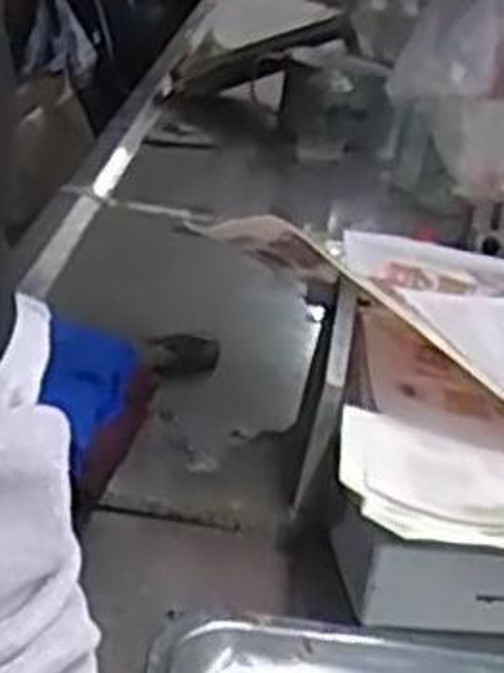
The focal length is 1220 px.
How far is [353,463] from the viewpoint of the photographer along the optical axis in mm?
558

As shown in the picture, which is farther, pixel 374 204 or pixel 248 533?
pixel 374 204

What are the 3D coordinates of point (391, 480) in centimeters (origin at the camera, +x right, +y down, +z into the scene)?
(6.3, 6.5, 55.2)

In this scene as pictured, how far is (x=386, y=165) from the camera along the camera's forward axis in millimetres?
1385

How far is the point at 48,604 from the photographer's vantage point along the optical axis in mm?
219

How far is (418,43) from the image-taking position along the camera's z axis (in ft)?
3.071

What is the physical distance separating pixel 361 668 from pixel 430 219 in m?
0.825

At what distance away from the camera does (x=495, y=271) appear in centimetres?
87.8

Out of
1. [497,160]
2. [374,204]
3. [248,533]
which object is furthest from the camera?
[374,204]

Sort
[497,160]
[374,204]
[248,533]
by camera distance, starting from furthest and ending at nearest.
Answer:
[374,204] > [497,160] > [248,533]

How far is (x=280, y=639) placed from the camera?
52.5 centimetres

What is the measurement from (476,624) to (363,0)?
1812 mm

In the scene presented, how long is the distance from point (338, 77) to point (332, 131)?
61 mm

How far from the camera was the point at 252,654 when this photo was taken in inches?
20.26

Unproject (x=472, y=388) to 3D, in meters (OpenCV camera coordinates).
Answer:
(0.128, 0.030, 0.704)

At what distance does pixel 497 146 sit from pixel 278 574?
0.486m

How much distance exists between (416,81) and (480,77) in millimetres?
53

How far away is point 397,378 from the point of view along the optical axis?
2.351 ft

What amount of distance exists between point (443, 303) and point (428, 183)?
0.507 m

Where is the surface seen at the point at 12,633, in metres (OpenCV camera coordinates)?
(-0.040, 0.050, 0.208)

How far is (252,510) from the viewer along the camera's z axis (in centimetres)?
64.0
